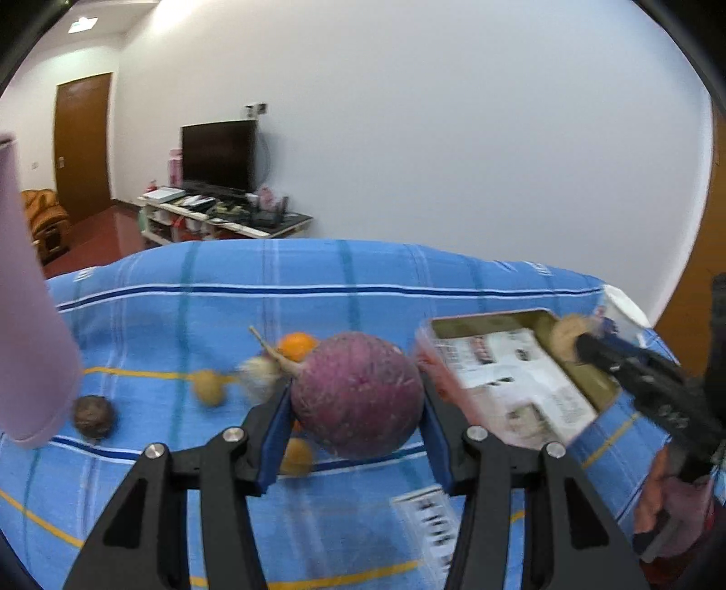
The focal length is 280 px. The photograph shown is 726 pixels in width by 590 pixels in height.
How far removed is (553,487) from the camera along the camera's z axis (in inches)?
1.87

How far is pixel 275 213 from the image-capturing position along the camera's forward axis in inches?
51.89

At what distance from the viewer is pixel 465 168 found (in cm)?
104.3

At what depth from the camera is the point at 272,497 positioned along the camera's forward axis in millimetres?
136

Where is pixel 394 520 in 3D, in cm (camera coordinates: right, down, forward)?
(2.4, 12.8, 13.3)

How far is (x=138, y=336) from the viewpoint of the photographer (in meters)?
0.193

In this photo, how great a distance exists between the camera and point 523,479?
0.200ft

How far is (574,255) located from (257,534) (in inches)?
56.05

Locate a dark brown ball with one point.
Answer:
(93, 415)

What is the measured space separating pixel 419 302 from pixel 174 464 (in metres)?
0.252

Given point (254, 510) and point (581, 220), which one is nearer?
point (254, 510)

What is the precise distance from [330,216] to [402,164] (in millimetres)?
490

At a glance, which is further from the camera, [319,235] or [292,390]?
[319,235]

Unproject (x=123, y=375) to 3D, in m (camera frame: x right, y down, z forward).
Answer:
(-0.199, 0.055, 0.172)

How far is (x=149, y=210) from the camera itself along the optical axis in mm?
1651

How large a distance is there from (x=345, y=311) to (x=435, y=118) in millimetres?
1177

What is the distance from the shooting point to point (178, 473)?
0.060 m

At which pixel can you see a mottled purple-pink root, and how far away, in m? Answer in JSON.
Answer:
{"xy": [356, 393], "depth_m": 0.089}

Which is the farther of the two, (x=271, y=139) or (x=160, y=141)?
(x=160, y=141)
